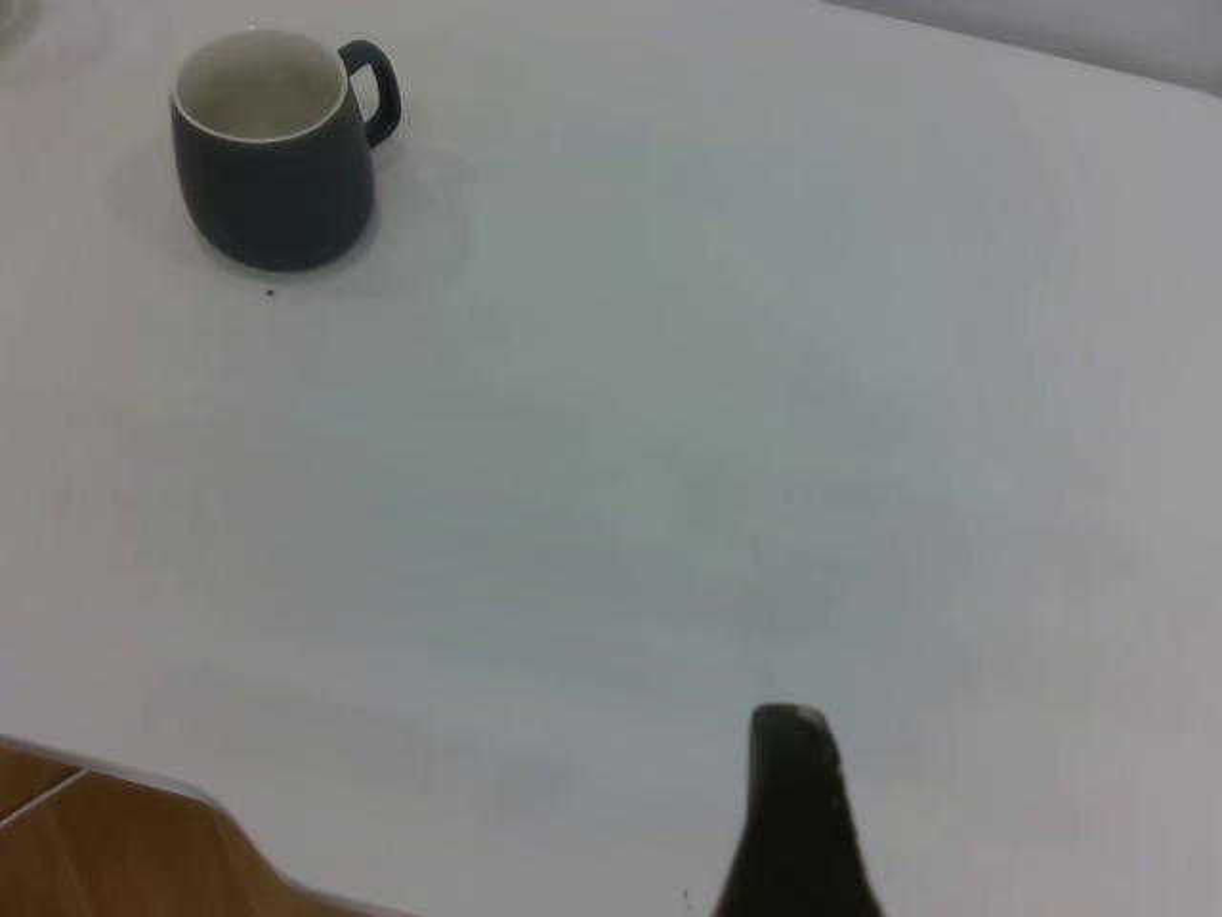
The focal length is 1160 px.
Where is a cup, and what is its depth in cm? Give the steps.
Position in the image: (268, 191)
Edge pixels: (173, 139), (370, 162)
Size in the image = √((370 − 173)² + (162 − 139)²) = 198 px
Real size ≈ 9.2 cm
Depth = focal length × real size / size in the image = 1160 × 9.2 / 198 = 53.9 cm
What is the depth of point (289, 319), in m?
0.580
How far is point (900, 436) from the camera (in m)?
0.567
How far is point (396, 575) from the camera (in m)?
0.511
